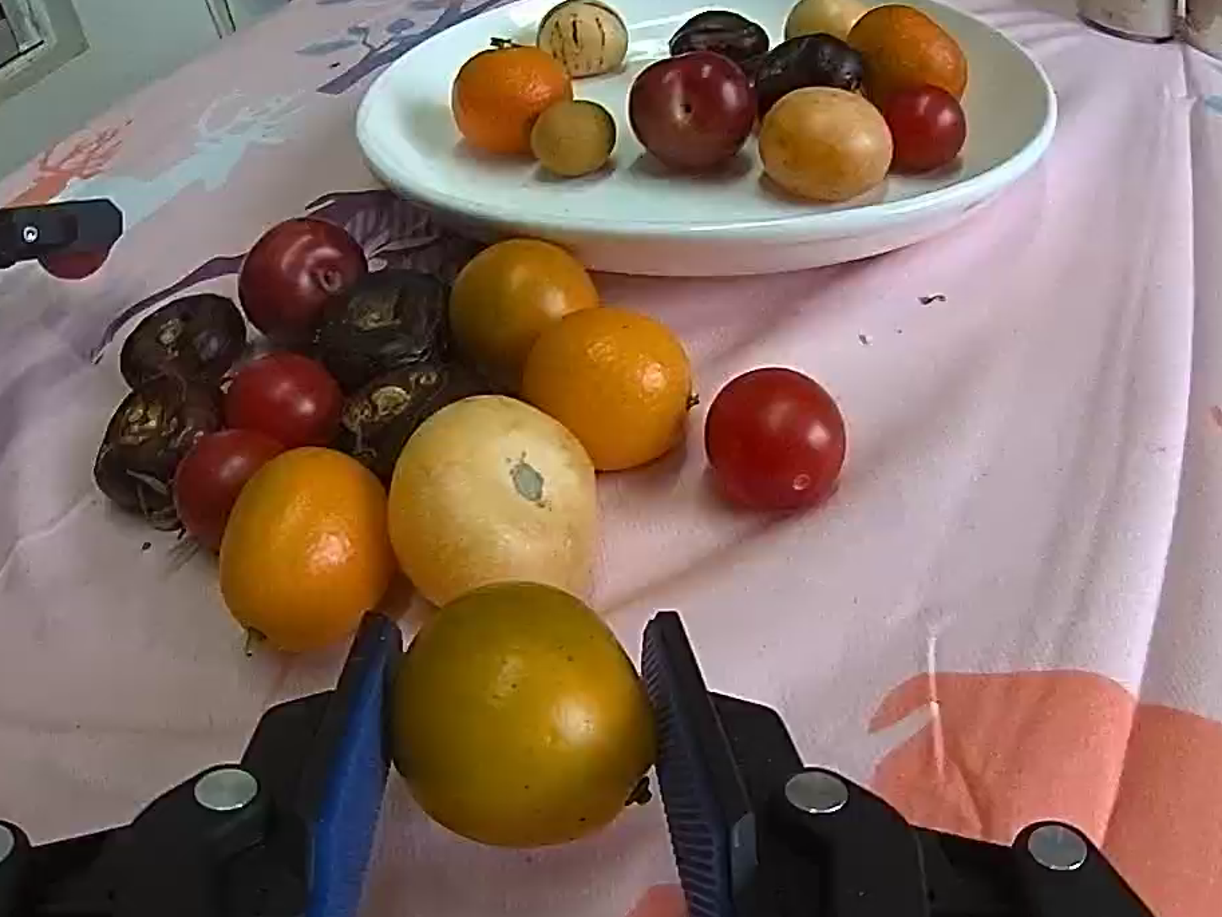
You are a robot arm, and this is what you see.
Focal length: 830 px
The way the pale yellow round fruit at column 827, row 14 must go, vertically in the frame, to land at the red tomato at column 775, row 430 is down.
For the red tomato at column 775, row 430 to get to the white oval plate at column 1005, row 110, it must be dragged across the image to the right.
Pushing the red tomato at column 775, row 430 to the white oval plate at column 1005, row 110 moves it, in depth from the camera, farther
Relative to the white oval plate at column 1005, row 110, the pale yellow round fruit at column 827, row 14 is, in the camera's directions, 46 mm left, 55 mm up and 48 mm forward.
